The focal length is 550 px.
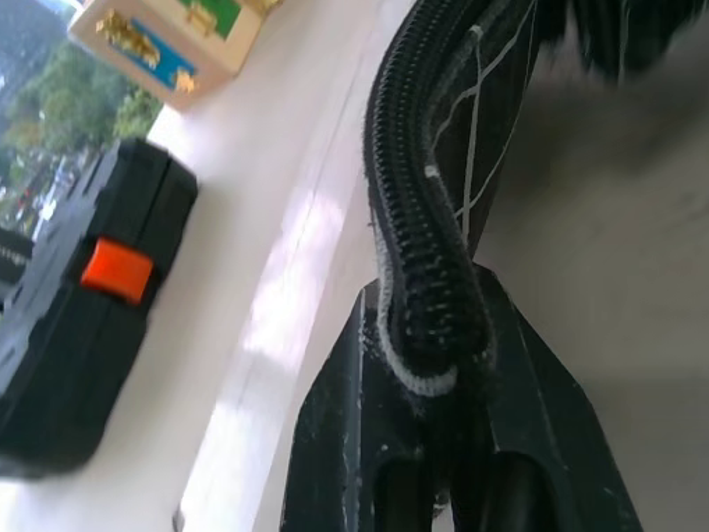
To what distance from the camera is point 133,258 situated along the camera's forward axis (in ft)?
1.038

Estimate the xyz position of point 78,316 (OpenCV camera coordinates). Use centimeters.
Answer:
(-14.5, 2.7, 29.3)

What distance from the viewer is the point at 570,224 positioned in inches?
6.57

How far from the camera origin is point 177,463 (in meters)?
0.239

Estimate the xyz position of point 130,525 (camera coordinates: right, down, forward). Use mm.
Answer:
(-96, 112, 240)

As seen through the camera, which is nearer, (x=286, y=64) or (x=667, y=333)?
(x=667, y=333)

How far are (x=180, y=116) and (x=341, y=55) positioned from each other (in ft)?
0.696

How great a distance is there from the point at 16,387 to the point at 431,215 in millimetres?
277

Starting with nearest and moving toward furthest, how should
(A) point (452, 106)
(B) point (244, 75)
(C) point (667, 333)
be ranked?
(A) point (452, 106) < (C) point (667, 333) < (B) point (244, 75)

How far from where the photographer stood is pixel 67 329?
0.288m

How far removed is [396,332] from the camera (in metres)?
0.062

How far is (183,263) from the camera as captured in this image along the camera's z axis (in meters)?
0.337

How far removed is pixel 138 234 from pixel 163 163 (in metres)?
0.054

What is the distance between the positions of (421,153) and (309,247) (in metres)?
0.186

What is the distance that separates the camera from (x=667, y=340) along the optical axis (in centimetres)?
13.3

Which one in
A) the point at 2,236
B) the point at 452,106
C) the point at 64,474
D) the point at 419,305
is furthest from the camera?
the point at 2,236

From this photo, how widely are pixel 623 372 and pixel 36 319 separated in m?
0.278

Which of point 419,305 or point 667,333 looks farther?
point 667,333

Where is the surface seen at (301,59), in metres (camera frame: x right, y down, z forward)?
(-0.036, -0.141, 0.371)

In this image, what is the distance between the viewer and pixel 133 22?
0.421 meters

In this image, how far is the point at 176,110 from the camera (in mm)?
504

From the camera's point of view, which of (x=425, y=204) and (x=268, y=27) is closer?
(x=425, y=204)

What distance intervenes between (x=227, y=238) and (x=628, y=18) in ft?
0.787
